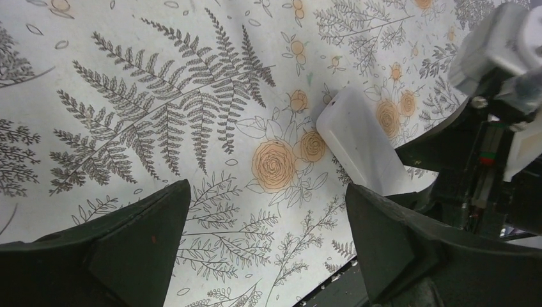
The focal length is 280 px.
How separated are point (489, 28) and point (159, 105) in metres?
0.176

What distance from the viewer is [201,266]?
0.183m

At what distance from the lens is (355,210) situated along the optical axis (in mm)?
133

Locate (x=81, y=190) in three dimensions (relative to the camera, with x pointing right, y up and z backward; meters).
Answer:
(-0.104, -0.018, -0.149)

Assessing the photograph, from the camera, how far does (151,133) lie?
0.168 meters

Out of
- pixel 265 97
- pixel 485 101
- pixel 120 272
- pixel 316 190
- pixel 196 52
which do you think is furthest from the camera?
pixel 316 190

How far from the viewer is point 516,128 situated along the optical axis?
151 mm

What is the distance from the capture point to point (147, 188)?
0.166m

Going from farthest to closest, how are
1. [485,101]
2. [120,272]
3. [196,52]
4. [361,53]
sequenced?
[361,53], [196,52], [485,101], [120,272]

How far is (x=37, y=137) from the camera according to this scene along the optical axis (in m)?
0.139

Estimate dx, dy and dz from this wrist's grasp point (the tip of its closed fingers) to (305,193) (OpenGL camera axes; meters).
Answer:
(0.030, -0.012, -0.081)

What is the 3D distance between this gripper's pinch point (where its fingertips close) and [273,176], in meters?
0.064

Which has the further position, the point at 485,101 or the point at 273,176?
the point at 273,176

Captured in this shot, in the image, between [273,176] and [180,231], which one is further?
[273,176]

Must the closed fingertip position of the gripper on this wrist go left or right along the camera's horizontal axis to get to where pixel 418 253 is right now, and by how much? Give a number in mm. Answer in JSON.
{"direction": "right", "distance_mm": 44}

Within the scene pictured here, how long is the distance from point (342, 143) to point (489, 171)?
10.0cm

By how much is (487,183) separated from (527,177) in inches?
1.31

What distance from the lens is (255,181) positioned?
0.673ft

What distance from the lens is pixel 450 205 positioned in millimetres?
151

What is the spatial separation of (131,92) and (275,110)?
0.101 m

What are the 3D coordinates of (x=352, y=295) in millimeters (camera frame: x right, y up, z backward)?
(76, -131, -257)

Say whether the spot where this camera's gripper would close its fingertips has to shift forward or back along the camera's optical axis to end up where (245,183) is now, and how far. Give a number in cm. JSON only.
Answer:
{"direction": "forward", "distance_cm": 5.1}

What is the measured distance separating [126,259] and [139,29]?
0.139m

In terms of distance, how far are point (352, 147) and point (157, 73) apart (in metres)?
0.159

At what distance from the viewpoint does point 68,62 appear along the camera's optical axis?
14.6cm

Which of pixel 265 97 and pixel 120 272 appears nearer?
pixel 120 272

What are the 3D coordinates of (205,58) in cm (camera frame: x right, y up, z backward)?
(-4.5, 6.6, -18.5)
